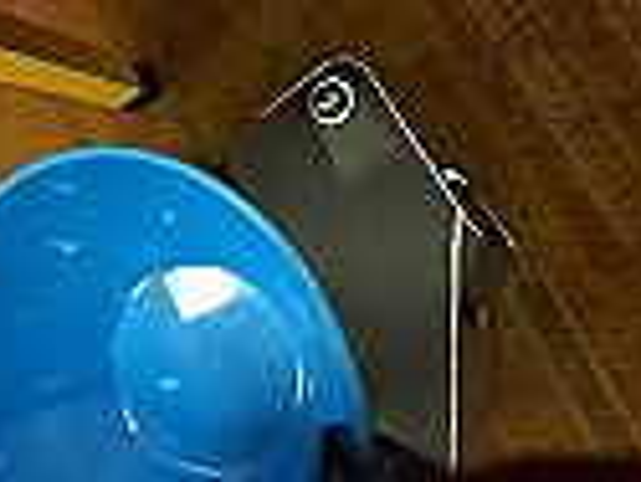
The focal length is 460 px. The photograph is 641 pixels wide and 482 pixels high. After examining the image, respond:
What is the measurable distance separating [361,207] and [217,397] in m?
0.397

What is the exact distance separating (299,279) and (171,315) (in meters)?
0.071

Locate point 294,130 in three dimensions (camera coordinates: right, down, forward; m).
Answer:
(-0.033, -0.142, 0.593)

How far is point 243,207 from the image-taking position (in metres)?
0.139

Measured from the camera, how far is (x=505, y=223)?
0.782 metres

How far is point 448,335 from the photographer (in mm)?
508

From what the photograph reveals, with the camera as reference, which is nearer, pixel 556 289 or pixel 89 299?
pixel 89 299

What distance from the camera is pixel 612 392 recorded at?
756 mm

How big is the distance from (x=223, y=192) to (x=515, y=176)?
719 mm

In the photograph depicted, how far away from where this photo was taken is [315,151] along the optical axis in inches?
22.82

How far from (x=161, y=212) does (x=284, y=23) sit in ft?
2.695

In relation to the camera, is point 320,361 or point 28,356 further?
point 28,356

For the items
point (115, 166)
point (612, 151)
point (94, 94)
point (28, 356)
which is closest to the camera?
point (115, 166)

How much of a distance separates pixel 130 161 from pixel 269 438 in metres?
0.110

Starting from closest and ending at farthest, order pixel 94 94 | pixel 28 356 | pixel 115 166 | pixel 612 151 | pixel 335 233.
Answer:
pixel 115 166
pixel 28 356
pixel 335 233
pixel 612 151
pixel 94 94

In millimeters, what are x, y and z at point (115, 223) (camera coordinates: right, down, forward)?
(-76, -7, 165)

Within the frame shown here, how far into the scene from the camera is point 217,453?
180mm

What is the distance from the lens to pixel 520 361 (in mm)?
799

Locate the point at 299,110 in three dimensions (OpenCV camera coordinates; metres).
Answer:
(-0.027, -0.167, 0.588)

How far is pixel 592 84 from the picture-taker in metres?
0.713

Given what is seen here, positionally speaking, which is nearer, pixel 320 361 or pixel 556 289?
pixel 320 361

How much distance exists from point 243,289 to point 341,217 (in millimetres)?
391

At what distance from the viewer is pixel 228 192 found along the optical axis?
0.453 ft
